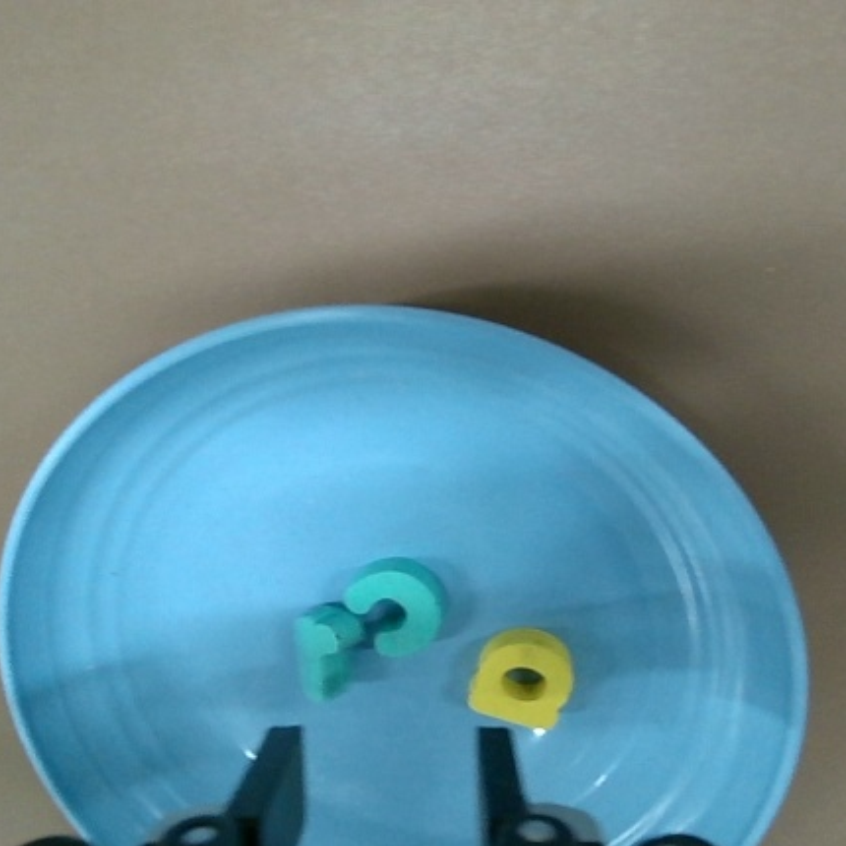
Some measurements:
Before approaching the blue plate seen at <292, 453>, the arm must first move 0.9 inches left and 2.6 inches up.
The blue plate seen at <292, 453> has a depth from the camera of 7.2 inches.
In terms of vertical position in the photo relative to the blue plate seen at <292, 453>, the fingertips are further down.
